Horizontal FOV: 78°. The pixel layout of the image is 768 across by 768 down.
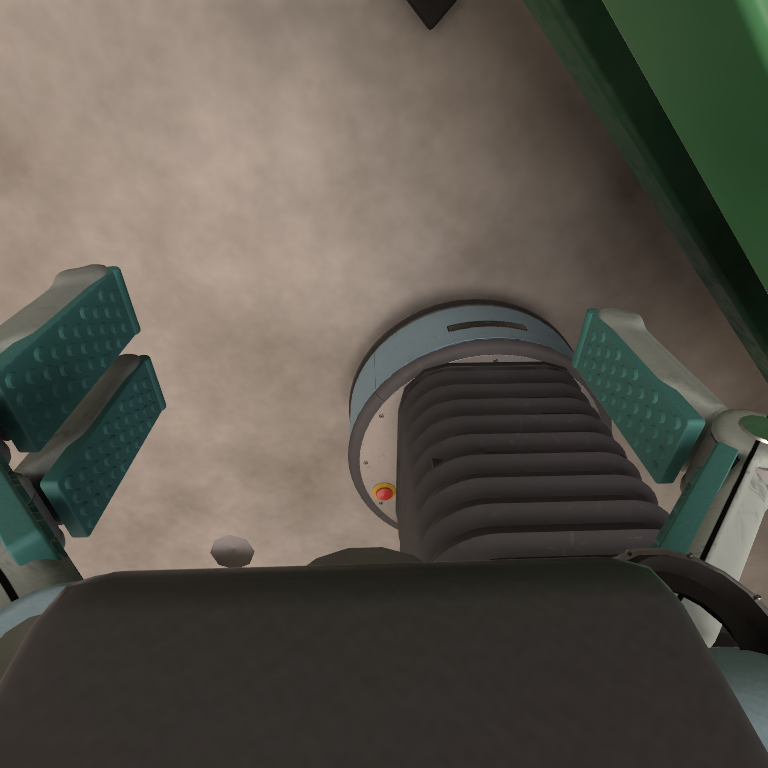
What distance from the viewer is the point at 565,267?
37.42 inches

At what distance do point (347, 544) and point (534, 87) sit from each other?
119.0cm

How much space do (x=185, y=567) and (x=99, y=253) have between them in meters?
0.950

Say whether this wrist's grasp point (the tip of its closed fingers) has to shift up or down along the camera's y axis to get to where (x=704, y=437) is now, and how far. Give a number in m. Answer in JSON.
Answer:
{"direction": "down", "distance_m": 0.024}

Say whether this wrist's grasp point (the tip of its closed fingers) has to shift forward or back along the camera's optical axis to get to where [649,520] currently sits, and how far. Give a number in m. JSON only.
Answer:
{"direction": "forward", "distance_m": 0.387}

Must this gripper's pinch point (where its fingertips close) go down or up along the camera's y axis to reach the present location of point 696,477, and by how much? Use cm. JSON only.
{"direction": "down", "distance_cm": 2.8}

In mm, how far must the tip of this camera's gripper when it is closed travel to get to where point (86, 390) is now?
68

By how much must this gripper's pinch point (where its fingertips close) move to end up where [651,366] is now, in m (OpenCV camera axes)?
(0.065, 0.009, -0.027)

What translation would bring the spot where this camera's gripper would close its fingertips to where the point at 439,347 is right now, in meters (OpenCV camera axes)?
(0.098, -0.048, 0.657)

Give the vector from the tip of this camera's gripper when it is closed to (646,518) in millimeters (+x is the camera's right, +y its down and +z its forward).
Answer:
(294, 161, 387)

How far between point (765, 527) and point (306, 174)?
1.618m

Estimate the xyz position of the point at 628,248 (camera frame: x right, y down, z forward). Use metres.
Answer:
(0.485, -0.269, 0.934)

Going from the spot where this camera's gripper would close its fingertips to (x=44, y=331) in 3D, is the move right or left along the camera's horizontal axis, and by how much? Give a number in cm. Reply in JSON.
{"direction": "left", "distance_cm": 6.0}

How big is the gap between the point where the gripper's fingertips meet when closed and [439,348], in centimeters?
66.5

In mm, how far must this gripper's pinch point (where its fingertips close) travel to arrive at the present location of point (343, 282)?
843

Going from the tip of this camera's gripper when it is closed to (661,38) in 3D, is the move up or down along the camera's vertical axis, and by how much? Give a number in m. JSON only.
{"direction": "up", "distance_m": 0.075}

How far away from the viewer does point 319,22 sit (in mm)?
724

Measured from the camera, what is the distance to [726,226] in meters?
0.616

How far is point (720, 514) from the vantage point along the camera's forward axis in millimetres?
73

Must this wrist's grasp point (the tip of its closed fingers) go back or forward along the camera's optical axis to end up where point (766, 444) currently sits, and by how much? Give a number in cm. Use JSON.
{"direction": "back", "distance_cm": 4.8}
